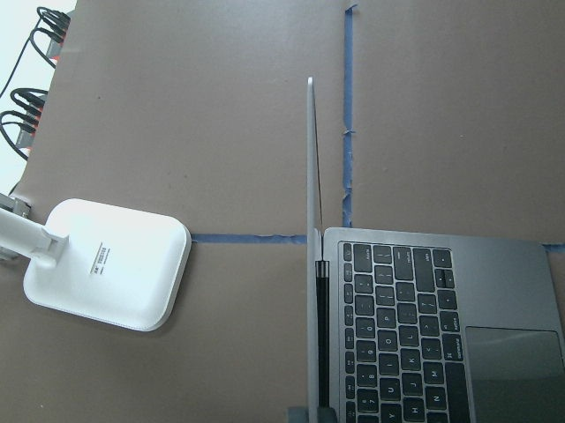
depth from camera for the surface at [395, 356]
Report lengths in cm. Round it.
Approximately 35 cm.
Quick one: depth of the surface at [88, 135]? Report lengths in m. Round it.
It's 0.52 m away.
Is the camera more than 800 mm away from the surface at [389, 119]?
nope
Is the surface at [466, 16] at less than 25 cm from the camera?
nope
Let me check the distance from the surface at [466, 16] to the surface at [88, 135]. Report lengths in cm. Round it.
Roughly 49 cm.
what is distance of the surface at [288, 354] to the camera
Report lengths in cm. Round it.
Approximately 39 cm.
